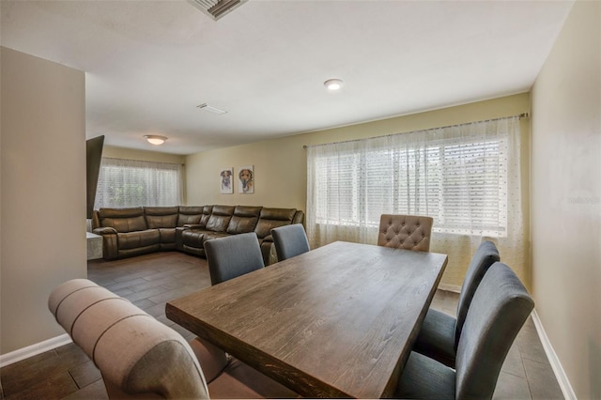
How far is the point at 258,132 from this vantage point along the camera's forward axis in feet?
14.9

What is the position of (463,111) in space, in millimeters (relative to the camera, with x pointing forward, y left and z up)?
(3066, -2015, 1098)

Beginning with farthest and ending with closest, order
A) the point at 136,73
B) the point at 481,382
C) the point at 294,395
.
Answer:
the point at 136,73 > the point at 294,395 > the point at 481,382

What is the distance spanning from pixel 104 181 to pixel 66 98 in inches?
167

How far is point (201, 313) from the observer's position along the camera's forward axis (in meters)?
1.08

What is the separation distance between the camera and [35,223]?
1929 mm

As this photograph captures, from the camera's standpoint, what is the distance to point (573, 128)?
4.97 ft

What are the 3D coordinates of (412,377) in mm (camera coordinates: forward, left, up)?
(1025, -464, -736)

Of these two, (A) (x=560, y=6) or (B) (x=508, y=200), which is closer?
(A) (x=560, y=6)

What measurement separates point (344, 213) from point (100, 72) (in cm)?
339

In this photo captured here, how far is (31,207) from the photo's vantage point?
191 centimetres

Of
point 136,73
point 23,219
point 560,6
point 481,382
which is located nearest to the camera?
point 481,382

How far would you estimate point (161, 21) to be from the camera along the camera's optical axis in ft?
5.19

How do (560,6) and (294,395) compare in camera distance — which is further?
(560,6)

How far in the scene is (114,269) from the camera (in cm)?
410

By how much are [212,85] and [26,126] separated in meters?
1.48

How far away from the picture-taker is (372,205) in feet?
12.2

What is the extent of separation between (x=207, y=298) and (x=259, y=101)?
7.98 feet

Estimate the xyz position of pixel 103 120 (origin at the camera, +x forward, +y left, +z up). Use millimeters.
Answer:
(3658, 2903, 1171)

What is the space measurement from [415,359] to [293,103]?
279 centimetres

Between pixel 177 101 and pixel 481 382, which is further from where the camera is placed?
pixel 177 101

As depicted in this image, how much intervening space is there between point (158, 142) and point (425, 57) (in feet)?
15.0

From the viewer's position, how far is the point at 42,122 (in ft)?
6.44
